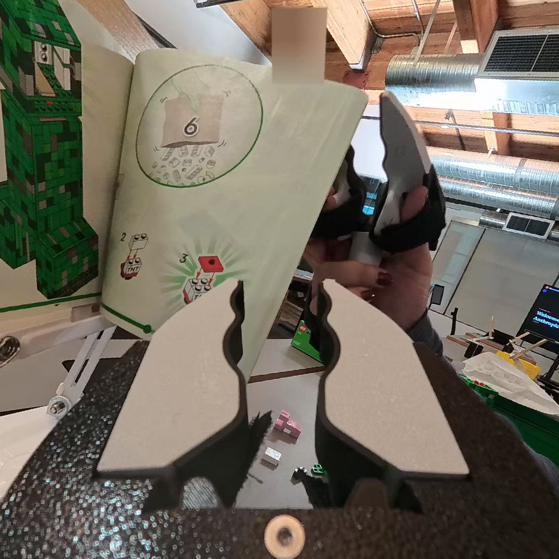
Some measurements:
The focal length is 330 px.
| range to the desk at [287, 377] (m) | 0.68 |
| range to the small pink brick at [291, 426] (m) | 0.47 |
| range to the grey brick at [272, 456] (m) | 0.39 |
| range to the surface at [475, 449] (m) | 0.06 |
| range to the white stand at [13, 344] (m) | 0.15 |
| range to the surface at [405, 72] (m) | 3.03 |
